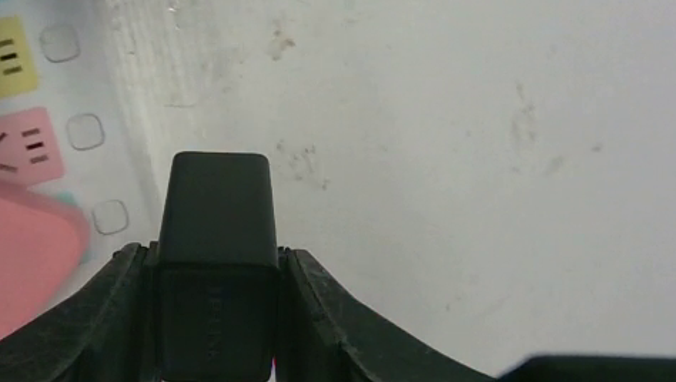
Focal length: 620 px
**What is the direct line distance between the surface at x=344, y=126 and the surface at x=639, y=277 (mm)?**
229

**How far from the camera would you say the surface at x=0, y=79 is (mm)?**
255

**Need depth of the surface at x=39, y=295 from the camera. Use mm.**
239

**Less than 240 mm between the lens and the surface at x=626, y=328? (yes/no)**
No

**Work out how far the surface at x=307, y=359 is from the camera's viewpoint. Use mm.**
105

